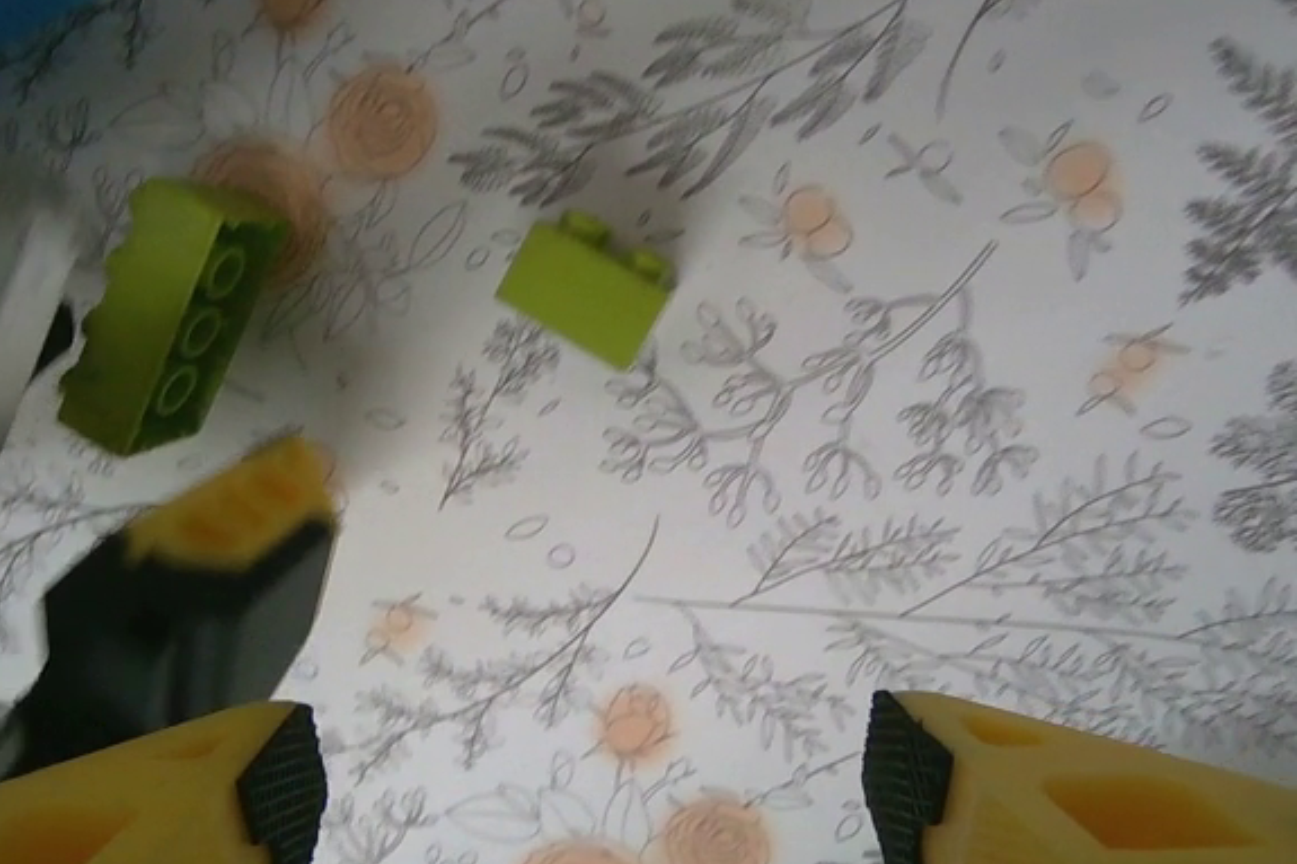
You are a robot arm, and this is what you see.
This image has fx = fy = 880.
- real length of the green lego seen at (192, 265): 2.6 inches
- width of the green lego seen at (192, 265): 1.3 inches
